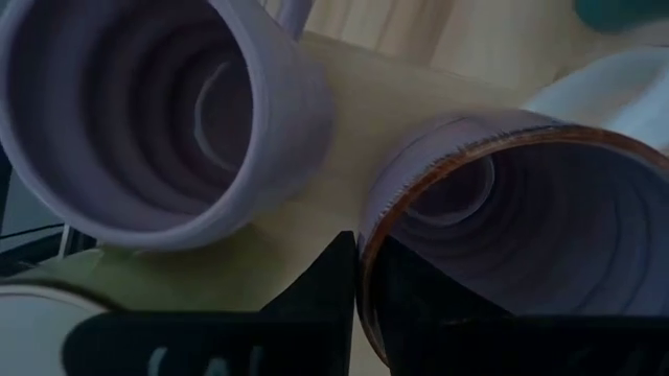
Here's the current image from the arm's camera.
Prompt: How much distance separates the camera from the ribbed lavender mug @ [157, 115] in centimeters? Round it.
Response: Approximately 14 cm

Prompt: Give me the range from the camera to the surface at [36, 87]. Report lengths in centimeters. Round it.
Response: Approximately 10 cm

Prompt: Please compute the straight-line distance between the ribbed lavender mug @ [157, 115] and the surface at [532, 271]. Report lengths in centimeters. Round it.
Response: Approximately 17 cm

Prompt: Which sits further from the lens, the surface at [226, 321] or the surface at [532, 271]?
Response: The surface at [532, 271]

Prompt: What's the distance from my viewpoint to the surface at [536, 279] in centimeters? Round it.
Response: Approximately 13 cm

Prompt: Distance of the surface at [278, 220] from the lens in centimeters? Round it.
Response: Approximately 21 cm

